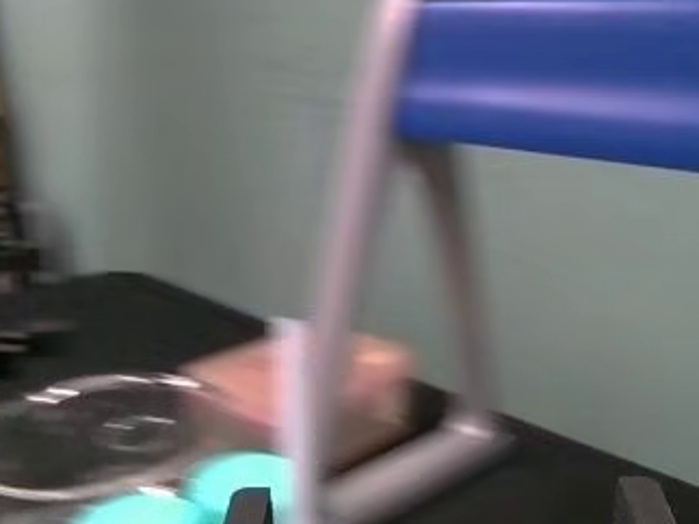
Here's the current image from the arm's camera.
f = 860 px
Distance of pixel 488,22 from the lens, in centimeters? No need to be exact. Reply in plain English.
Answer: In camera coordinates, pixel 488,22 has a depth of 37 centimeters.
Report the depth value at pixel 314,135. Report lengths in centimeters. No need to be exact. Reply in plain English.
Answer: In camera coordinates, pixel 314,135 has a depth of 110 centimeters.
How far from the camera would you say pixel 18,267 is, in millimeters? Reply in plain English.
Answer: The z-distance from the camera to pixel 18,267 is 500 millimeters.
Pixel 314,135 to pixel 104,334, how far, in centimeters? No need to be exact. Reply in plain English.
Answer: distance from pixel 314,135 to pixel 104,334 is roughly 46 centimeters
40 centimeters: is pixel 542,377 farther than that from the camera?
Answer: yes
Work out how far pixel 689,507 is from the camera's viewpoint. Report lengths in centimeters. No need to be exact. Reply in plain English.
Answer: The distance from the camera to pixel 689,507 is 46 centimeters.
